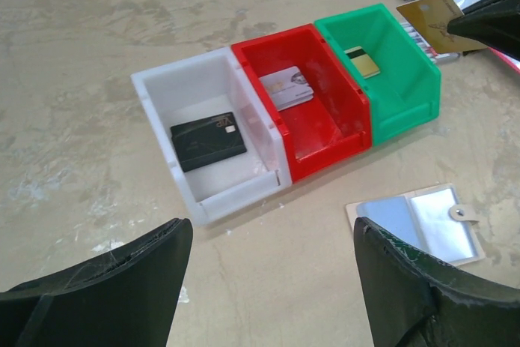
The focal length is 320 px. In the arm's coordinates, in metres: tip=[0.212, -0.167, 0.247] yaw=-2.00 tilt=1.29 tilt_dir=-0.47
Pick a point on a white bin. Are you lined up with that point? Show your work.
White bin: at (157, 88)
Spot straight below the gripper: (252, 286)
Gap right in the picture ≈ -0.124 m
Gap up in the picture ≈ 0.209 m
Picture right, in the arm's axes = (cos(yaw), sin(yaw)) = (cos(-2.00), sin(-2.00)) = (-0.416, -0.909)
Picture up, in the arm's axes = (-sin(yaw), cos(yaw)) = (0.909, -0.416)
Move = gap right × picture right + gap up × picture up = -0.124 × (-0.416, -0.909) + 0.209 × (0.909, -0.416) = (0.242, 0.026) m
Target = tip + move = (0.212, -0.167) + (0.242, 0.026) = (0.454, -0.141) m
Distance to move = √(0.242² + 0.026²) = 0.243 m
Lined up (within 0.02 m)? 0.243 ≥ 0.02, so no
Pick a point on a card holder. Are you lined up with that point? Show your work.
Card holder: at (415, 223)
Spot straight below the gripper: (252, 286)
Gap right in the picture ≈ 0.200 m
Gap up in the picture ≈ 0.076 m
Picture right, in the arm's axes = (cos(yaw), sin(yaw)) = (cos(-2.00), sin(-2.00)) = (-0.416, -0.909)
Picture up, in the arm's axes = (-sin(yaw), cos(yaw)) = (0.909, -0.416)
Move = gap right × picture right + gap up × picture up = 0.200 × (-0.416, -0.909) + 0.076 × (0.909, -0.416) = (-0.014, -0.213) m
Target = tip + move = (0.212, -0.167) + (-0.014, -0.213) = (0.198, -0.380) m
Distance to move = √((-0.014)² + (-0.213)²) = 0.213 m
Lined up (within 0.02 m)? 0.213 ≥ 0.02, so no
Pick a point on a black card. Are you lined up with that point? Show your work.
Black card: at (208, 141)
Spot straight below the gripper: (252, 286)
Gap right in the picture ≈ -0.066 m
Gap up in the picture ≈ 0.175 m
Picture right, in the arm's axes = (cos(yaw), sin(yaw)) = (cos(-2.00), sin(-2.00)) = (-0.416, -0.909)
Picture up, in the arm's axes = (-sin(yaw), cos(yaw)) = (0.909, -0.416)
Move = gap right × picture right + gap up × picture up = -0.066 × (-0.416, -0.909) + 0.175 × (0.909, -0.416) = (0.187, -0.013) m
Target = tip + move = (0.212, -0.167) + (0.187, -0.013) = (0.399, -0.180) m
Distance to move = √(0.187² + (-0.013)²) = 0.187 m
Lined up (within 0.02 m)? 0.187 ≥ 0.02, so no
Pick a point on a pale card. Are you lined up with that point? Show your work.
Pale card: at (288, 88)
Spot straight below the gripper: (252, 286)
Gap right in the picture ≈ 0.037 m
Gap up in the picture ≈ 0.267 m
Picture right, in the arm's axes = (cos(yaw), sin(yaw)) = (cos(-2.00), sin(-2.00)) = (-0.416, -0.909)
Picture up, in the arm's axes = (-sin(yaw), cos(yaw)) = (0.909, -0.416)
Move = gap right × picture right + gap up × picture up = 0.037 × (-0.416, -0.909) + 0.267 × (0.909, -0.416) = (0.227, -0.145) m
Target = tip + move = (0.212, -0.167) + (0.227, -0.145) = (0.439, -0.312) m
Distance to move = √(0.227² + (-0.145)²) = 0.269 m
Lined up (within 0.02 m)? 0.269 ≥ 0.02, so no
